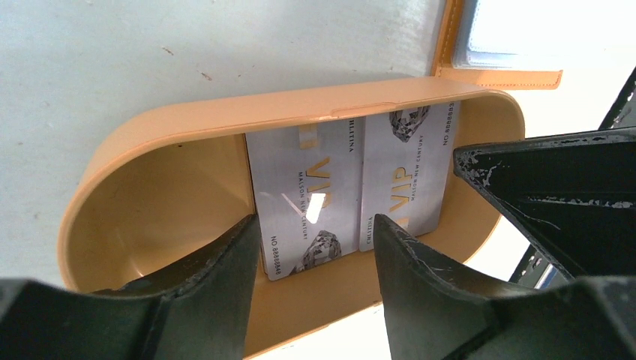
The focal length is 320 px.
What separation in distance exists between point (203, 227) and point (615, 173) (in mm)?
156

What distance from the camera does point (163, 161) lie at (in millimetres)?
122

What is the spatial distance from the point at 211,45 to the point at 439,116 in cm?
10.8

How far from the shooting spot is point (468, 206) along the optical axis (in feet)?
0.60

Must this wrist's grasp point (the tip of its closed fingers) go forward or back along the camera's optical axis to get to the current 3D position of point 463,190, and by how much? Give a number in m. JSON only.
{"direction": "forward", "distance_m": 0.034}

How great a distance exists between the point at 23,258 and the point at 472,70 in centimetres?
21.8

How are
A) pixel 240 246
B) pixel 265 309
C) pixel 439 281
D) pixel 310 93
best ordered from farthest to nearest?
pixel 265 309 → pixel 310 93 → pixel 240 246 → pixel 439 281

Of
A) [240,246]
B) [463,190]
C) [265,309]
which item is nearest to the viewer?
[240,246]

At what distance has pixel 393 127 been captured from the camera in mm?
151

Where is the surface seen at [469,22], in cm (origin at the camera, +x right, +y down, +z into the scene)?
(7.0, -7.4, 14.8)

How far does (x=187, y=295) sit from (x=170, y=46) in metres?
0.09

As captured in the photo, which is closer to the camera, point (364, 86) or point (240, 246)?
point (240, 246)

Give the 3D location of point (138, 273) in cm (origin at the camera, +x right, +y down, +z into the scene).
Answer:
(-7.7, 3.9, 13.5)

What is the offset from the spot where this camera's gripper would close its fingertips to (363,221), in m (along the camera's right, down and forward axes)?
(0.025, 0.004, 0.021)

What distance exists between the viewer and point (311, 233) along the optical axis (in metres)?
0.16

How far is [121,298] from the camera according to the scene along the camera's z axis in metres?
0.04

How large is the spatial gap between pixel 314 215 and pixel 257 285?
0.05 m

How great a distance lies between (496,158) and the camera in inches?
5.54

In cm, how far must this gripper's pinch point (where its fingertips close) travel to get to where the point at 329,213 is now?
1.2

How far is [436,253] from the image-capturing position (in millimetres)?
96

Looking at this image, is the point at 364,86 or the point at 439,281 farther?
the point at 364,86

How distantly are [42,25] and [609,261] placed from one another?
0.20 m

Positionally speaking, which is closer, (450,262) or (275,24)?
(450,262)

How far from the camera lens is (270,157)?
0.13m

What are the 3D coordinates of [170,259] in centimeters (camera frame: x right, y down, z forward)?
(-6.5, 3.4, 14.0)

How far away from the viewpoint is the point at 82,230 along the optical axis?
0.10 meters

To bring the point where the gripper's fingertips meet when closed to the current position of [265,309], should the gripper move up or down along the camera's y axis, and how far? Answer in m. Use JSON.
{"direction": "down", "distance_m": 0.043}
